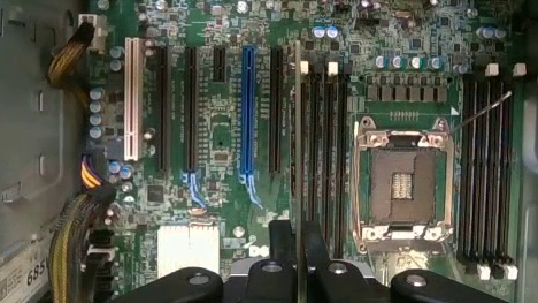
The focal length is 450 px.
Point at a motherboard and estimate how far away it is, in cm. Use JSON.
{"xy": [400, 83], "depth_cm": 33.4}
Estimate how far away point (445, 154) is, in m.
0.337
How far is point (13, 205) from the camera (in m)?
0.240
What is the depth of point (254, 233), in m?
0.335
